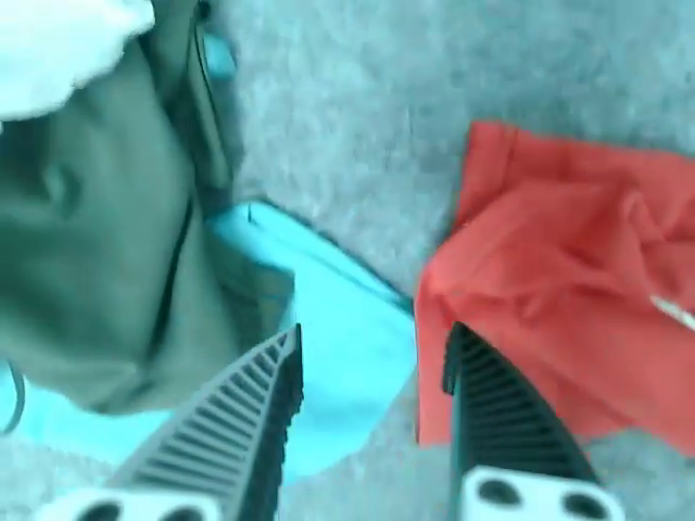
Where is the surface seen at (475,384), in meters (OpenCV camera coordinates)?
(0.027, 0.026, 0.104)

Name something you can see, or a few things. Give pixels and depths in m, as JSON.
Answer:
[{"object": "white shirt", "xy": [65, 37], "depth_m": 0.144}, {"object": "dark olive shirt", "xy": [99, 240], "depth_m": 0.175}]

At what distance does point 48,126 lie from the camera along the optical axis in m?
0.167

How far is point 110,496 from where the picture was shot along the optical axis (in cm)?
7.2

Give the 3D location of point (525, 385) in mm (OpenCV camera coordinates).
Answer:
(38, 26, 103)

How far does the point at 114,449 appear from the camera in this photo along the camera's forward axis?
0.754ft

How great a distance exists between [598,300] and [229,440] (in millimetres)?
165

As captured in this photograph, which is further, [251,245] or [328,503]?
[328,503]

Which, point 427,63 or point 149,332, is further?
point 427,63

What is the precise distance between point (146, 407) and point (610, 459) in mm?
228

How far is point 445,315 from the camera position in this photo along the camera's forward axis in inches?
8.27

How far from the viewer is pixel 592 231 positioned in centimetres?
19.2

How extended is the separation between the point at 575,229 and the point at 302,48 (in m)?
0.133

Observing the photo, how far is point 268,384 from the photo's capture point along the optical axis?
0.105 m

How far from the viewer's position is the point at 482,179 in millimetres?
211

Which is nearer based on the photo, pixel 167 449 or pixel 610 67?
pixel 167 449

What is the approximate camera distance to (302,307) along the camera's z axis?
0.225 meters

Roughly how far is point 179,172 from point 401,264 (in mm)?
104
